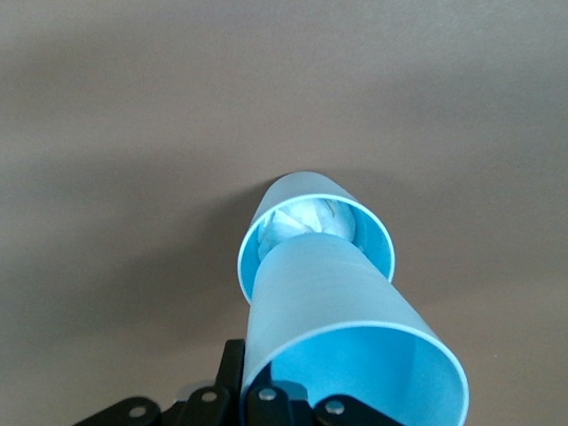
Question: Distance of the spot at 25,386 from the lens, in mm?
Answer: 302

Question: What's nearer the camera in this picture, the spot at 386,9 or the blue cup at 347,317?
Answer: blue cup at 347,317

Question: Check: the spot at 203,116 nearer than 100 millimeters to camera? Yes or no?
Answer: No.

Question: How do the spot at 104,191 and the spot at 383,287 compare, which is closer to the camera?
Answer: spot at 383,287

Question: Is the camera closer to the spot at 234,363 than to the spot at 489,199? Yes or no?
Answer: Yes.

Question: Checking: how far is the blue cup at 347,317 from the spot at 104,191, in mm?
Answer: 199

